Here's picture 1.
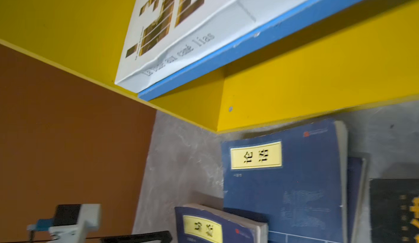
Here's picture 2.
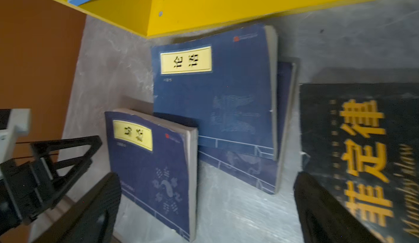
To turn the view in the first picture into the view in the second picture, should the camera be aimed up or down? down
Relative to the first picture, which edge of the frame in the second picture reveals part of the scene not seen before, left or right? right
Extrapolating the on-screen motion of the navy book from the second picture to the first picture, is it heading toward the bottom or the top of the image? the bottom
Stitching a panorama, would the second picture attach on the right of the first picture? yes
